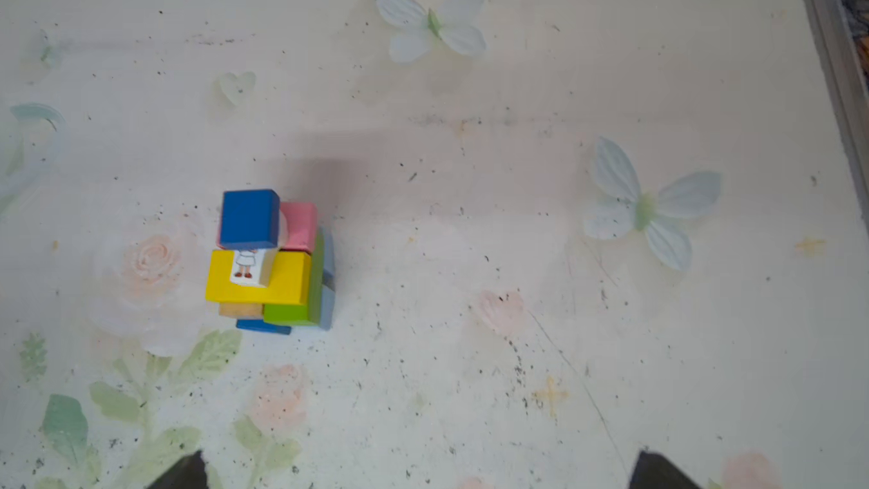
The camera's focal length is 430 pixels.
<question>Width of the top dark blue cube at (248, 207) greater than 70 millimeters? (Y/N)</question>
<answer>N</answer>
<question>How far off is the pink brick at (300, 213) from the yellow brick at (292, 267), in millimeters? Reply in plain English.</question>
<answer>Measured point to point, the yellow brick at (292, 267) and the pink brick at (300, 213) are 33 millimeters apart.</answer>
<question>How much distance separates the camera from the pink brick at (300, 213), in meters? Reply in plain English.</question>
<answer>Relative to the camera, the pink brick at (300, 213) sits at a depth of 0.279 meters.</answer>
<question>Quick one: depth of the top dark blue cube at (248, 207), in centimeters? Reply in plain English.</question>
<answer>The top dark blue cube at (248, 207) is at a depth of 24.8 centimeters.</answer>
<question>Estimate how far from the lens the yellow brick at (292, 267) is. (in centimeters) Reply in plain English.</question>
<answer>The camera is separated from the yellow brick at (292, 267) by 26.9 centimeters.</answer>
